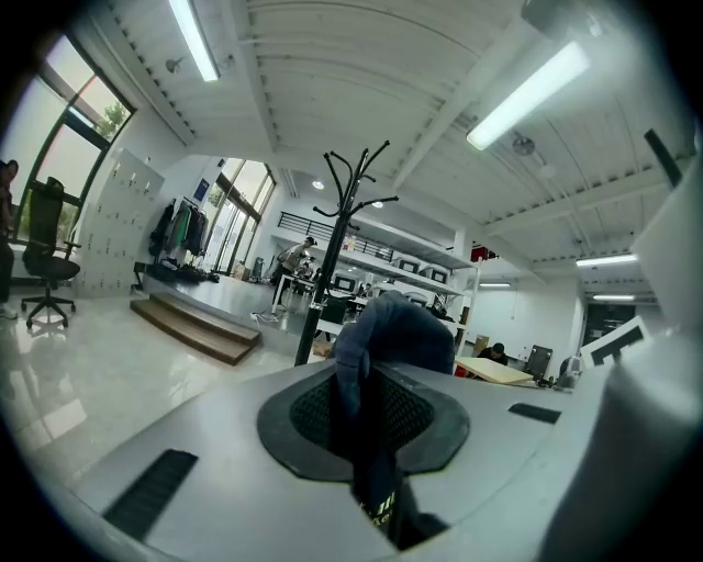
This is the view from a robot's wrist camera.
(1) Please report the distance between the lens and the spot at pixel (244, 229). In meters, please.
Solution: 4.709 meters
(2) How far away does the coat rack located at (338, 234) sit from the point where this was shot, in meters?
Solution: 0.611 meters
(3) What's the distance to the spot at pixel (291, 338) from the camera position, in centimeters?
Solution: 198.3 centimeters
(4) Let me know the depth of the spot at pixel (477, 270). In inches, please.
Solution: 73.8 inches
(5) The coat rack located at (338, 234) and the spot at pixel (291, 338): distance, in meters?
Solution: 1.815 meters
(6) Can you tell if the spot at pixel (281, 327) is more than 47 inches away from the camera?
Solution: yes
